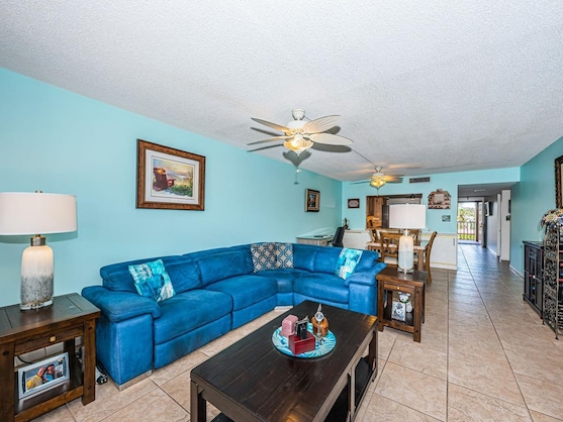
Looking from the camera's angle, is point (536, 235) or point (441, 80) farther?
point (536, 235)

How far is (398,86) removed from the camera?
1967mm

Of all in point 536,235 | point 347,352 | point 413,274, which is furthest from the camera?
point 536,235

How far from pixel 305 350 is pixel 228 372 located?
0.48 meters

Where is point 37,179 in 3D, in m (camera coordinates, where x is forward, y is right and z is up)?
(2.18, -2.10, 0.28)

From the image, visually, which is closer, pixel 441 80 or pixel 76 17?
pixel 76 17

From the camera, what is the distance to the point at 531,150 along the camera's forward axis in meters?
3.80

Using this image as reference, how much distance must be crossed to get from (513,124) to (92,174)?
15.5ft

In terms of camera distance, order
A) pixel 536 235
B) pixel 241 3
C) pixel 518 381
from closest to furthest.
pixel 241 3, pixel 518 381, pixel 536 235

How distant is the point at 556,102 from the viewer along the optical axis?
2158 mm

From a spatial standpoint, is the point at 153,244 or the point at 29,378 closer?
the point at 29,378

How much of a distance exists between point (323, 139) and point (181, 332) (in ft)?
7.36

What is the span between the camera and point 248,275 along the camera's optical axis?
3.52 meters

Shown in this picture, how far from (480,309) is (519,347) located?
40.5 inches

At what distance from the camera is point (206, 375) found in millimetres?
1319

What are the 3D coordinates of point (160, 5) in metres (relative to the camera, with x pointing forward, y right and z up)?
(1.29, -0.63, 1.08)

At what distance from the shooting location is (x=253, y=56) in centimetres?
166

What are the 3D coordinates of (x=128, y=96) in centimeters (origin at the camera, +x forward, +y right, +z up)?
(236, -145, 110)

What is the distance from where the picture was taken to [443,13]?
1216mm

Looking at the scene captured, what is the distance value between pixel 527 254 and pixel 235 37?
4.89 metres

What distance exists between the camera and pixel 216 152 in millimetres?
3666

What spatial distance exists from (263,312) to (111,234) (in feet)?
6.40

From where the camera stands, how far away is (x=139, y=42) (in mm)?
1587
